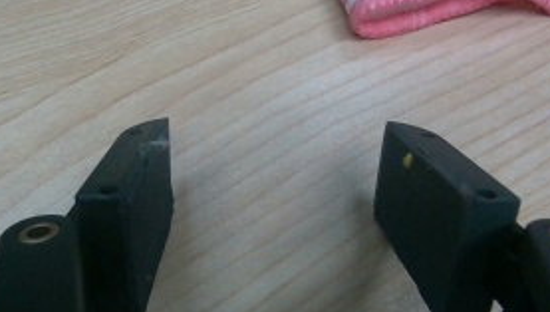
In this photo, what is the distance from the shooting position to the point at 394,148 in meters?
0.088

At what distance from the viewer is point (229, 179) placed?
11.2 cm

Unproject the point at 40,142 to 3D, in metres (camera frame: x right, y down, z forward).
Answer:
(-0.064, -0.004, 0.112)

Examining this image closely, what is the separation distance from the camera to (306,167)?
11.5 centimetres

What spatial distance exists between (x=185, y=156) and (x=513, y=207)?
0.247ft

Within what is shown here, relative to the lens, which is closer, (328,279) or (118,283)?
(118,283)

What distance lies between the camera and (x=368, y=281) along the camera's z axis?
0.103 meters

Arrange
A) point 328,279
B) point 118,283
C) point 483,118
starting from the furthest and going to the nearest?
1. point 483,118
2. point 328,279
3. point 118,283

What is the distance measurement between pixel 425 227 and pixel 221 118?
0.206 ft

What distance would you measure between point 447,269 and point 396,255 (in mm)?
34

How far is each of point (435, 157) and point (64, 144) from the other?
0.300 ft

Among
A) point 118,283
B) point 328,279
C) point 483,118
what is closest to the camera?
point 118,283

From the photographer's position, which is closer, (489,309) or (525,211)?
(489,309)

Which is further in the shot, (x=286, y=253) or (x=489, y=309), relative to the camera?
(x=286, y=253)

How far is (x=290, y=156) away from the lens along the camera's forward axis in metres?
0.116

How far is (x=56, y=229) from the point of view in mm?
64

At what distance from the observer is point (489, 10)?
0.147 m

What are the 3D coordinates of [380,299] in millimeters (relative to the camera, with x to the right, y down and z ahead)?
(24, 32, 102)

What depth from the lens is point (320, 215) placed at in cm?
11.0

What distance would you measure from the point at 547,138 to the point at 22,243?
0.429ft

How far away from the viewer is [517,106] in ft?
0.427

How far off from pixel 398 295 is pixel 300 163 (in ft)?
0.128

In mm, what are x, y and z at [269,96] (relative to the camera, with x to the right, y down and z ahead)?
(-2, -17, 124)
